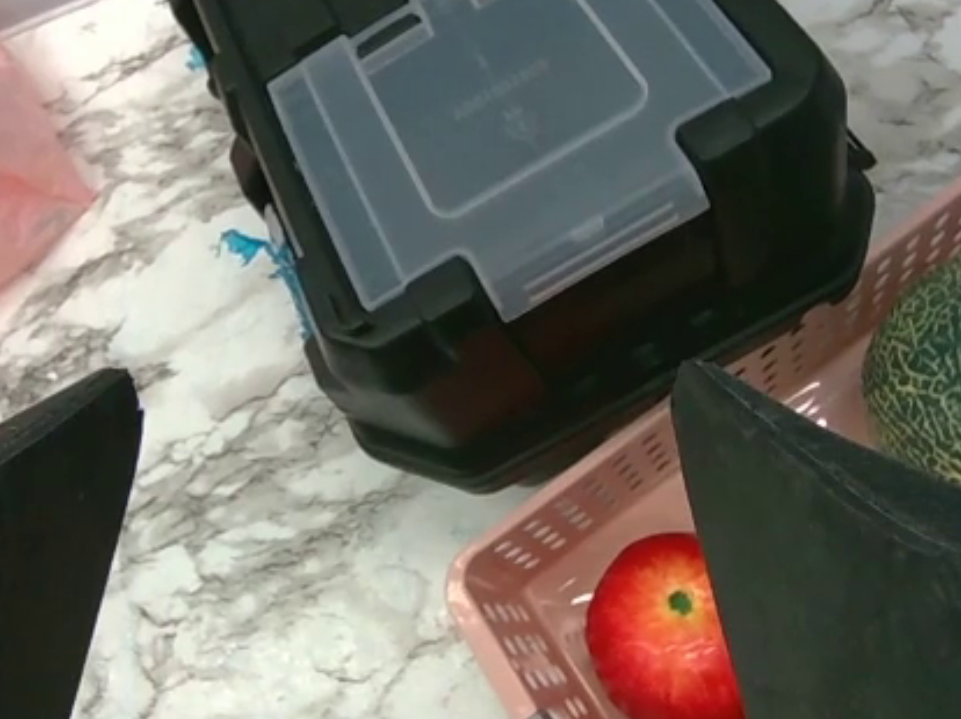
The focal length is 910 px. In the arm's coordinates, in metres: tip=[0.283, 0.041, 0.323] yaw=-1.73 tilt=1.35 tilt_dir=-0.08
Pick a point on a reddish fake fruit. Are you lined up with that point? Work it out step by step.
Reddish fake fruit: pixel (653, 634)
Where the gripper would land, going straight down: (625, 578)
Gap right in the picture ≈ 0.008 m
Gap up in the picture ≈ -0.020 m
Picture right, in the arm's axes = (cos(yaw), sin(yaw)) = (cos(-1.73), sin(-1.73)) = (-0.159, -0.987)
Picture up, in the arm's axes = (-sin(yaw), cos(yaw)) = (0.987, -0.159)
Move = gap right × picture right + gap up × picture up = 0.008 × (-0.159, -0.987) + (-0.020) × (0.987, -0.159) = (-0.021, -0.005) m
New position = tip + move = (0.283, 0.041) + (-0.021, -0.005) = (0.262, 0.036) m
Distance to move = √((-0.021)² + (-0.005)²) = 0.022 m
Lined up (within 0.02 m)? 0.022 ≥ 0.02, so no
